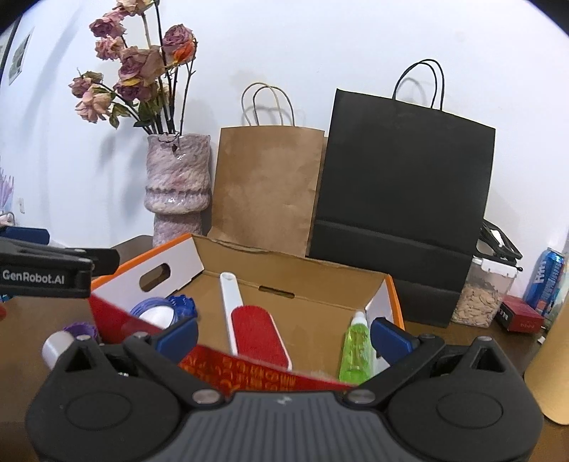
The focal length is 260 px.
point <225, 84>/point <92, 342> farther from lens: point <225, 84>
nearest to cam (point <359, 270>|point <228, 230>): point <359, 270>
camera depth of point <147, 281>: 13.5 inches
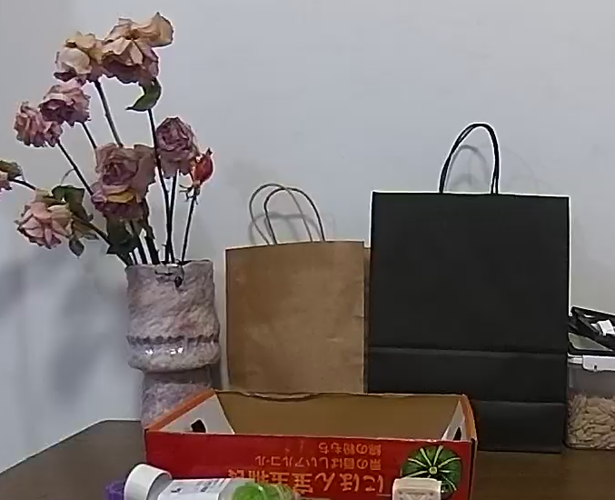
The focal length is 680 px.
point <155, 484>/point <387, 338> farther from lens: point <387, 338>
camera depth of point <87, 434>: 37.0 inches
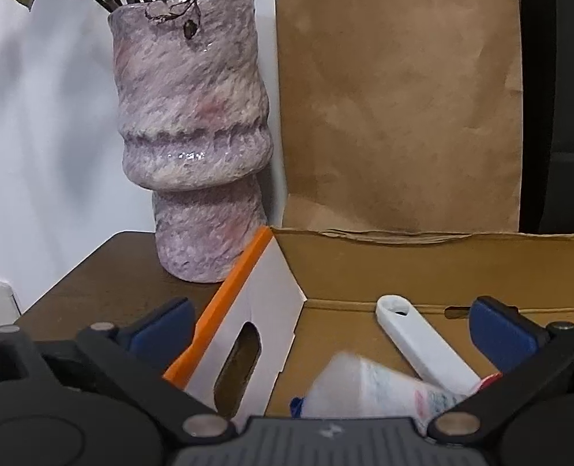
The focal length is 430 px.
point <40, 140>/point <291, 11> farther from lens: point <40, 140>
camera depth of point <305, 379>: 10.7 inches
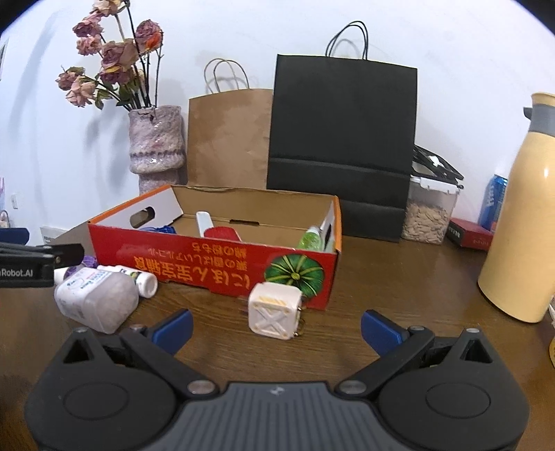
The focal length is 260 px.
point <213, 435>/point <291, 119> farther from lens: point <291, 119>
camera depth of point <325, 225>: 17.2 inches
